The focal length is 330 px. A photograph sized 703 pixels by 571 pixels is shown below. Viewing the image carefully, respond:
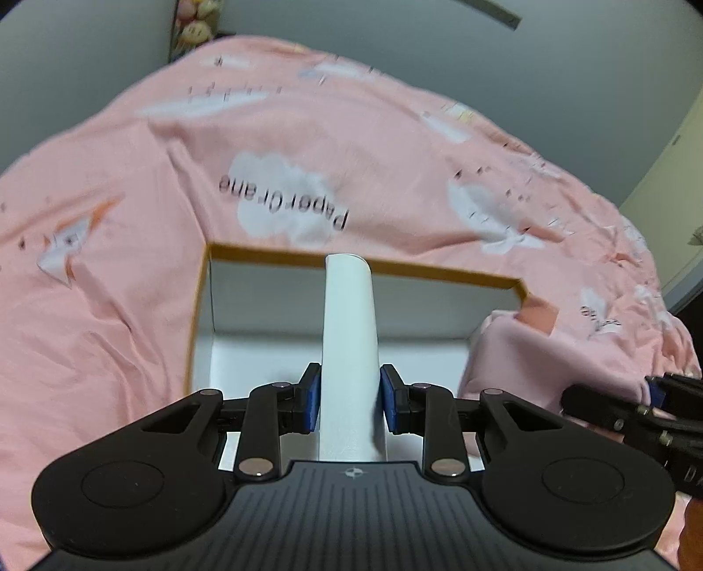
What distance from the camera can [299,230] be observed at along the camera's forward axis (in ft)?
1.24

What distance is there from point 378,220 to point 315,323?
17.3 cm

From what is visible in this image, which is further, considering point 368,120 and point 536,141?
point 536,141

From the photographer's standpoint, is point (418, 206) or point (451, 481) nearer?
point (451, 481)

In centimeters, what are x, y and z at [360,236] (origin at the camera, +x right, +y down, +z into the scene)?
(1.0, -7.3, 41.1)

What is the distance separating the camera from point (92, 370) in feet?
0.59

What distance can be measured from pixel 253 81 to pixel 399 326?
2.097ft

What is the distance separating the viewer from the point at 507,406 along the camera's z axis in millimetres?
87

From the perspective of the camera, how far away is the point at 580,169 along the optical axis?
1744 millimetres

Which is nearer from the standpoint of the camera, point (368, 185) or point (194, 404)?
point (194, 404)

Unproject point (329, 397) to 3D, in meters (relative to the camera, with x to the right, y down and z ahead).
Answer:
(-0.009, 0.041, 0.125)

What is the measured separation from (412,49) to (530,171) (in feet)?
3.90

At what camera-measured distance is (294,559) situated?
37 millimetres

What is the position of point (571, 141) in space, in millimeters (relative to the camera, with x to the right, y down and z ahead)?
(1423, -995, 1616)

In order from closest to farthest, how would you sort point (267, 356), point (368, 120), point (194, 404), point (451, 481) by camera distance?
point (451, 481) → point (194, 404) → point (267, 356) → point (368, 120)

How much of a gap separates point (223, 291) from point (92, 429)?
0.15 meters

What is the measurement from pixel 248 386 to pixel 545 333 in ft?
0.78

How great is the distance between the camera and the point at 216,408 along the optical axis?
0.09 m

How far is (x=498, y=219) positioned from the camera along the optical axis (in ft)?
1.78

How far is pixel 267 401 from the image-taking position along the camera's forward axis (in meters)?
0.09

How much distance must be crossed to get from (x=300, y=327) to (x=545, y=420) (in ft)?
0.86

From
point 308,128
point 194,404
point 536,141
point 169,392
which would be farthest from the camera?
point 536,141

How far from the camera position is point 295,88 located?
60.2cm
